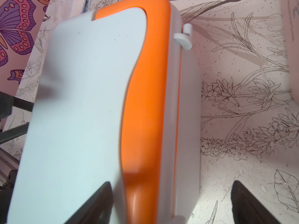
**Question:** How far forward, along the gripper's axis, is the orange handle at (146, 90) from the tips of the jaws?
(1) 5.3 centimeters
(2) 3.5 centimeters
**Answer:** 2

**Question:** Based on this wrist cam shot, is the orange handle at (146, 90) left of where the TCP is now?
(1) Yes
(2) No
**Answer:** 1

